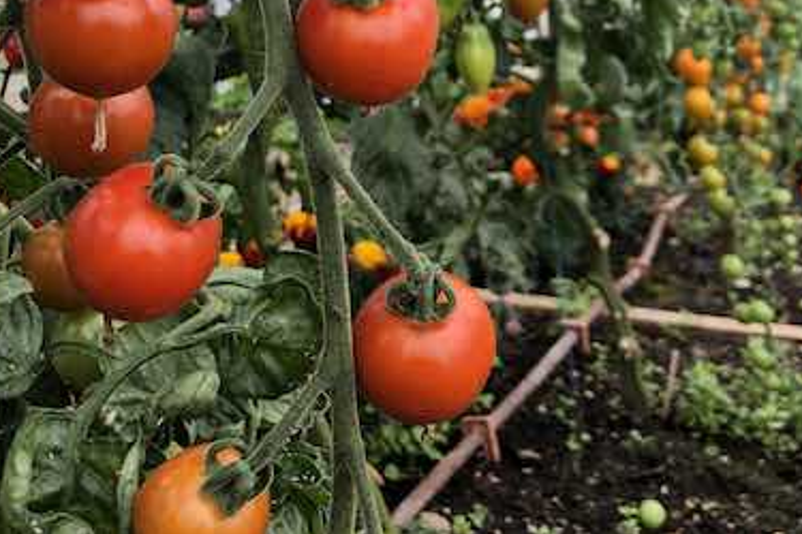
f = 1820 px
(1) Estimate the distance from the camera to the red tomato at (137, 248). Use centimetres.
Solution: Roughly 55.7 cm.
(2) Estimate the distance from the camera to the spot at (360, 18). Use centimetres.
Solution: Roughly 56.2 cm.
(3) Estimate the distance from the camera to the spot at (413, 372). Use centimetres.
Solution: Roughly 58.4 cm.
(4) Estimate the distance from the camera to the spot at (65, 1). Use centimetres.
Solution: Roughly 59.5 cm.
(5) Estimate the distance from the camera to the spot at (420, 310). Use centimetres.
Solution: Roughly 58.6 cm.
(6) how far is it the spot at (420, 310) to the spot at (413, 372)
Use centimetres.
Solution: Roughly 2.0 cm.
